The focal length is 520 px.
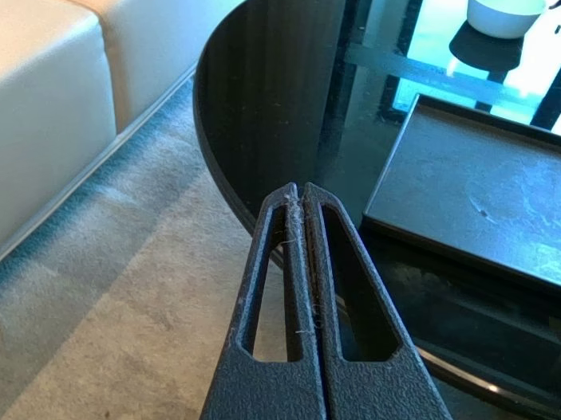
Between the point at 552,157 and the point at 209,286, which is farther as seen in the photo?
the point at 209,286

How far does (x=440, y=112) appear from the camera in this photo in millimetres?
666

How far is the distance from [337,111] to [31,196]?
1.758ft

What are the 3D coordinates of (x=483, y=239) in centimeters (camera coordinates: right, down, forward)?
(19.7, 3.0, 51.6)

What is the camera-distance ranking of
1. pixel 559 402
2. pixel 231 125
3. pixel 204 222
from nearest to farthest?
pixel 559 402 < pixel 231 125 < pixel 204 222

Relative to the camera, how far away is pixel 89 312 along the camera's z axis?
0.924 metres

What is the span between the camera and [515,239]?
52.0cm

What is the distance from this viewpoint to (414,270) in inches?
19.08

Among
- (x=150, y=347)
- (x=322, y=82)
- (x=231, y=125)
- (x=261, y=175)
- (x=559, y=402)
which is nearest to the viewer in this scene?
(x=559, y=402)

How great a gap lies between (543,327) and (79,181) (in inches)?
32.76

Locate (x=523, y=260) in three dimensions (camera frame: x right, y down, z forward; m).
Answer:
(0.230, 0.048, 0.502)

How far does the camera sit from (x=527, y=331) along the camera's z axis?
17.65 inches

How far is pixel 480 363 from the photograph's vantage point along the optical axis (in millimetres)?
421

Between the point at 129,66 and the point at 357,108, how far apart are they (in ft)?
1.765

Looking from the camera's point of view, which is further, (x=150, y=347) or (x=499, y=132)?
(x=150, y=347)

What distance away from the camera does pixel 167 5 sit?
3.464 feet

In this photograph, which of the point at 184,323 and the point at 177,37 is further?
the point at 177,37

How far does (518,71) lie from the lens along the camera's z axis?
0.777 meters

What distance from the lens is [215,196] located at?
1.154m

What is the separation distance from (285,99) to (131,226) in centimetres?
54.9

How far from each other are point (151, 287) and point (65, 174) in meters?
0.262

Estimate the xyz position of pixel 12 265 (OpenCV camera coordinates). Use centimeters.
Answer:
(-52.3, 10.9, 98.3)

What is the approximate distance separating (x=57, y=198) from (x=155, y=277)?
0.764 feet
